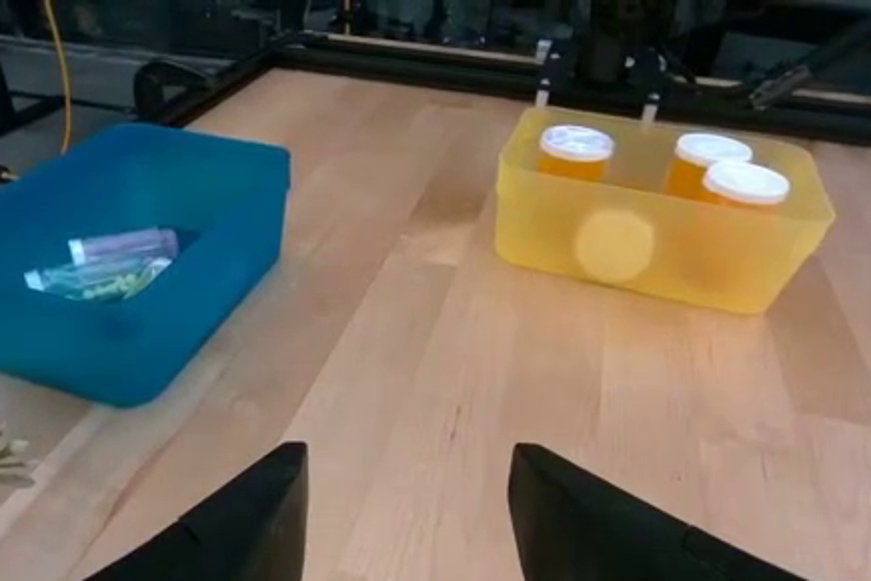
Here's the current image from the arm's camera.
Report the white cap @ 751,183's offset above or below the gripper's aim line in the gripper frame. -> Up: 0.027 metres.
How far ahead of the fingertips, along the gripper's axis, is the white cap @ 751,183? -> Around 0.306 metres.
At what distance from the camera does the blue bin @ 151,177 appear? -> Around 0.439 metres.
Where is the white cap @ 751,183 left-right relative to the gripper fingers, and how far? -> Right: 0.231 metres.
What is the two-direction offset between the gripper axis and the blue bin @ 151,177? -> Left: 0.146 metres, then up: 0.027 metres.
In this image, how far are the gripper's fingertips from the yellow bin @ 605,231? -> Around 0.333 metres.
